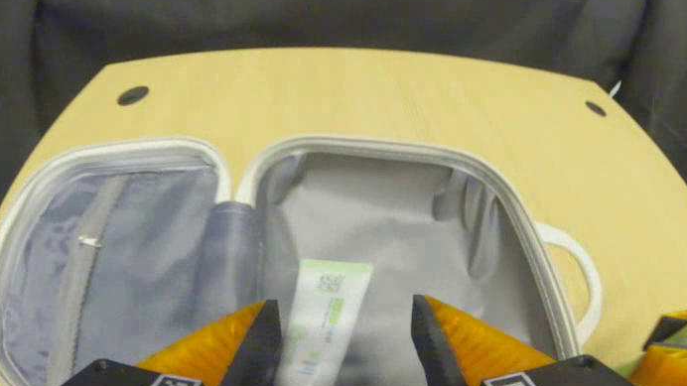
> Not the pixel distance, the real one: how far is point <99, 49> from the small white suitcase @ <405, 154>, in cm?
Looks like 93.7cm.
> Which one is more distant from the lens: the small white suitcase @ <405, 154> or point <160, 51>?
Point <160, 51>, by depth.
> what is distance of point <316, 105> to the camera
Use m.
Roughly 0.423m from the viewpoint.
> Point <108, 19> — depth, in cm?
Estimated at 54.9cm.
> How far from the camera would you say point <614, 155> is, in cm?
About 41.0cm from the camera.
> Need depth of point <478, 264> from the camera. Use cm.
Maybe 25.7cm.
